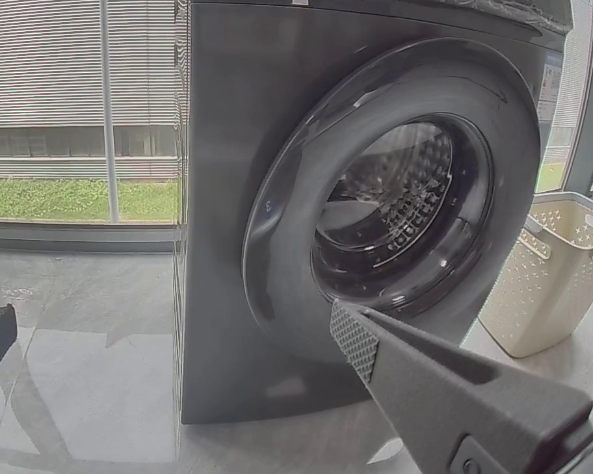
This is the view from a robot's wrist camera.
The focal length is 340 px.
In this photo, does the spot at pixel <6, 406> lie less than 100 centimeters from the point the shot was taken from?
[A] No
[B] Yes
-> B
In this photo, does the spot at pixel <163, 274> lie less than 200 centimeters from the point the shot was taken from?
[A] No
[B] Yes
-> B
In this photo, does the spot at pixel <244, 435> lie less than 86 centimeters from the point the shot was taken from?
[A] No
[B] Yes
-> B
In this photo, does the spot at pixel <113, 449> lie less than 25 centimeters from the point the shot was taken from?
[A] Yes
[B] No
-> B
